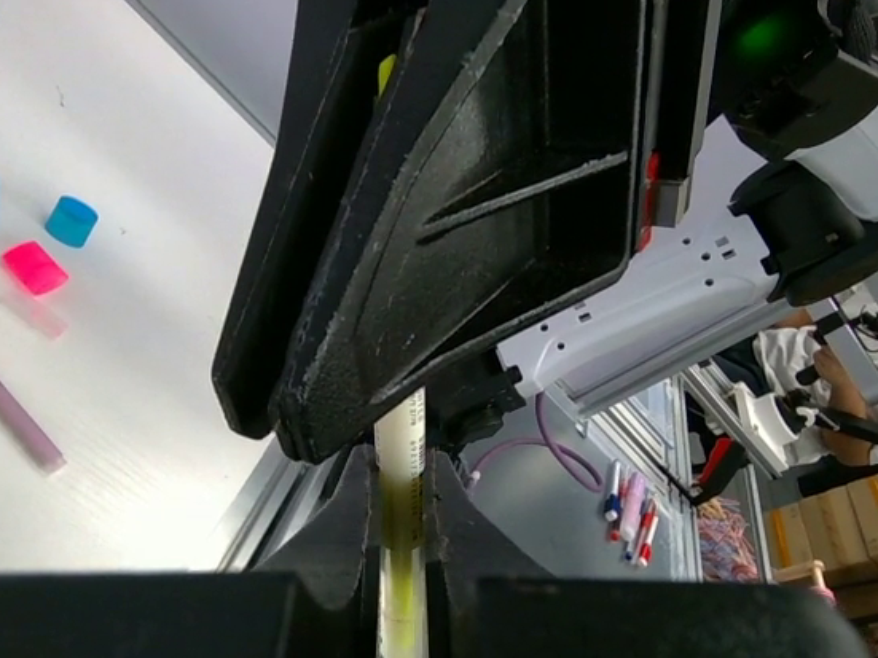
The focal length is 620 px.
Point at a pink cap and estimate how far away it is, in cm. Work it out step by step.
Position in the image: (31, 265)
Edge pixels: (19, 282), (48, 255)
Apparent span = √((48 - 19)² + (282 - 255)²) = 40 px
Actual span ≈ 2.5 cm
Depth = focal length × actual span / apparent span = 620 × 2.5 / 40 = 38.8 cm
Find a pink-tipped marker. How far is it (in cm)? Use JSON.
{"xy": [45, 453], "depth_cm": 35.5}
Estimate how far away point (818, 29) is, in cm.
18.0
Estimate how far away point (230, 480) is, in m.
0.440
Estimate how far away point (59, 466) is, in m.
0.361
